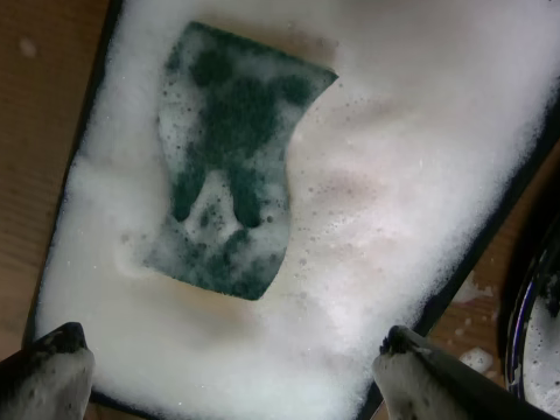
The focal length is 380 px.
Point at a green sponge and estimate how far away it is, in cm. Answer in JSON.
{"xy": [232, 163], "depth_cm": 18.6}
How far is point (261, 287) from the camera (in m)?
0.205
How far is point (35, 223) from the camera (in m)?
0.221
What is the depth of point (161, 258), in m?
0.203
